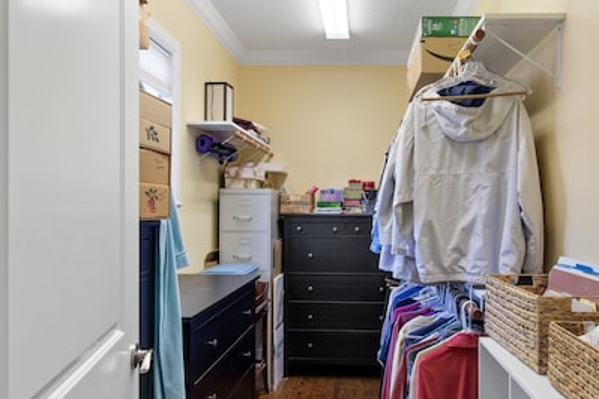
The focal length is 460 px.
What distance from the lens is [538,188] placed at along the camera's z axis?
158cm

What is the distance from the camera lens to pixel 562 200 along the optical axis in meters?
1.56

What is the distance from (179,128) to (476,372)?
238 cm

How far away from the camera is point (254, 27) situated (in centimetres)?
378

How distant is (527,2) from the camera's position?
1.96m

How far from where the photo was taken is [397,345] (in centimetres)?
190

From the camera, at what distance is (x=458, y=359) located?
5.10 ft

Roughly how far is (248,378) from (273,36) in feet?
8.82

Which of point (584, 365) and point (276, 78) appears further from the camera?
point (276, 78)

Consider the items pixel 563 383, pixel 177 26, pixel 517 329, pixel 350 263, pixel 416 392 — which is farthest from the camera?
pixel 350 263

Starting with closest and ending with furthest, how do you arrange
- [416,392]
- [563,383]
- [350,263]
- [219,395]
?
[563,383], [416,392], [219,395], [350,263]

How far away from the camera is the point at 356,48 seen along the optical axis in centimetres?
410

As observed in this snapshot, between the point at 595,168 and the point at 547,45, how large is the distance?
61 centimetres

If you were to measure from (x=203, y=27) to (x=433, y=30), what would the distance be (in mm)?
1882

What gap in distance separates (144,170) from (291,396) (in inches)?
98.8

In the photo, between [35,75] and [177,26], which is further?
[177,26]

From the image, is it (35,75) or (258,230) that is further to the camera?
(258,230)

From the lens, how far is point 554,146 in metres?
1.63

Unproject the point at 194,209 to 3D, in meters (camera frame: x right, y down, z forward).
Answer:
(-0.72, 0.08, 3.34)

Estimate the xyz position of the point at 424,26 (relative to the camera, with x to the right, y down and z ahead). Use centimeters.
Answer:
(59, -81, 220)

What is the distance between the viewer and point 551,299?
1.06 m

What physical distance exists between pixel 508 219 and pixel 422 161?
0.39 m

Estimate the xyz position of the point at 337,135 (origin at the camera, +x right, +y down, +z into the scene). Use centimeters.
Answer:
(35, -57, 425)
